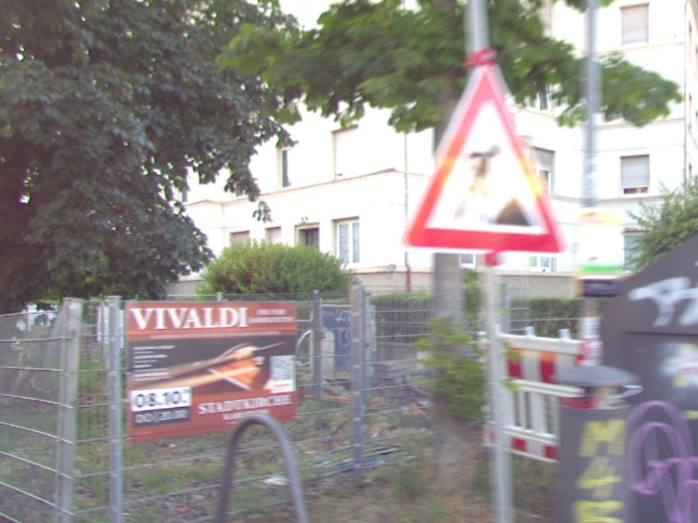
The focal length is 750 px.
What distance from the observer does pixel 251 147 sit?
1269 centimetres

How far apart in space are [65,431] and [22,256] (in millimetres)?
3747

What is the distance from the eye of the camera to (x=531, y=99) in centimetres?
289

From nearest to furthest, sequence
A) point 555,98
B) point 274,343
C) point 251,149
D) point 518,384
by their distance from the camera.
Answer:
point 555,98 → point 518,384 → point 274,343 → point 251,149

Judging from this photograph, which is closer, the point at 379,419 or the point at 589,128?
the point at 589,128

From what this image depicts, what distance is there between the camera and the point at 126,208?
9.08 meters

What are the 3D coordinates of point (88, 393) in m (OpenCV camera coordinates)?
(-3.53, 1.79, 11.11)

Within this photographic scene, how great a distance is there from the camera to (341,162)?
2642 cm

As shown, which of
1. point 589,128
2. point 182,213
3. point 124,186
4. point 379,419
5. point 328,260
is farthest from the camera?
point 328,260

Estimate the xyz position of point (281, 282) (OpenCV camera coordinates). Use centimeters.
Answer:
(-165, 53, 1973)

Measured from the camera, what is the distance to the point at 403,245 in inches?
948

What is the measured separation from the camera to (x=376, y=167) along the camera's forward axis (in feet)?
80.6

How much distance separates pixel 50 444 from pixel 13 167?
436cm

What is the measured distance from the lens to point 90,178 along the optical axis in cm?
906

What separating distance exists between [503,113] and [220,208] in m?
30.2

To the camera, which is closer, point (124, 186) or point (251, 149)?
point (124, 186)

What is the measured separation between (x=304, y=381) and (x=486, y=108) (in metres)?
3.16

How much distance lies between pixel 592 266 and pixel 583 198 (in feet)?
0.98

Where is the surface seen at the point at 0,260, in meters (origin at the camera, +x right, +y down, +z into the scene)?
(-4.84, 0.02, 11.71)

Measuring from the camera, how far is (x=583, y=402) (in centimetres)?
627

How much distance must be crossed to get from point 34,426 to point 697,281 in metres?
8.06

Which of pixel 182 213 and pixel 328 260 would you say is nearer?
pixel 182 213

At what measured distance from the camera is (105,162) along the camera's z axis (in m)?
9.03
